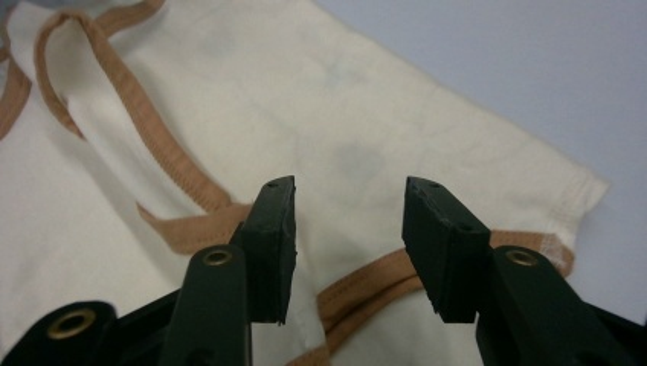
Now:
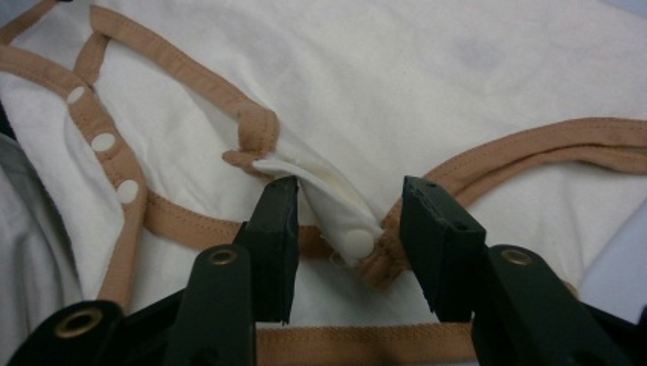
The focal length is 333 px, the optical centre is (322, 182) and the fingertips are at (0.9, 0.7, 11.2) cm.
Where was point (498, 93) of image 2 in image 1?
[375, 206]
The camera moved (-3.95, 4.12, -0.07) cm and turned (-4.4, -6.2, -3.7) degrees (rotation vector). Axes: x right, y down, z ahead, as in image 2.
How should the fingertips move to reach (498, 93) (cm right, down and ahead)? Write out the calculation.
Match in image 1: (375, 206)
Lens distortion: small
With the camera's turn undone = (375, 206) rotated by (4.4, 6.2, 3.7) degrees = (412, 185)
Parallax in y = 185 - 93 = 92 px
Pixels from centre = 185 - 182 = 3 px
Depth = (focal length · move down - pixels from centre · move ahead) / parallax = (333 · 4.12 - 3 · (-0.07)) / 92 = (1371.96 - (-0.21)) / 92 = 1372.17 / 92 = 14.9 cm
Right of the camera = (x - centre x) · depth / focal length = (498 - 322) · 14.9 / 333 = 7.9 cm
Down from the camera = (y - centre y) · depth / focal length = (93 - 182) · 14.9 / 333 = -4.0 cm
From the fingertips = (right, down, depth) - fingertips = (7.9, -4.0, 14.9) - (0.9, 0.7, 11.2) = (7.0, -4.7, 3.7) cm
If I closed now, would that point be between the fingertips? no
